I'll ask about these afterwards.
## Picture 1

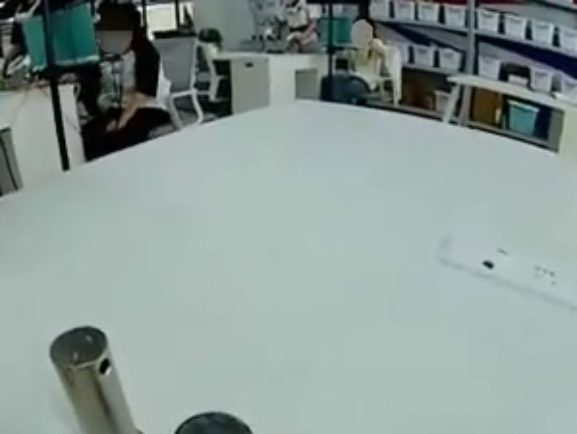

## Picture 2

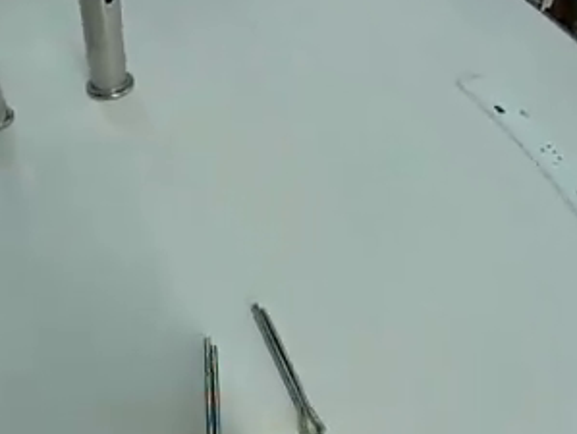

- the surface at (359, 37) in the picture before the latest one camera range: 384.3 centimetres
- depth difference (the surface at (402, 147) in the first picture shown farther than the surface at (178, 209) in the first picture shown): 24.1 centimetres
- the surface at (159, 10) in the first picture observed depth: 532.0 centimetres
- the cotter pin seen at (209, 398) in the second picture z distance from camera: 12.3 centimetres
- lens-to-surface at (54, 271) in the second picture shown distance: 13.7 centimetres
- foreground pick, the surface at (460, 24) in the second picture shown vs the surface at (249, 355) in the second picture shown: the surface at (249, 355) in the second picture shown
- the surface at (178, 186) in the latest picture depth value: 17.4 centimetres
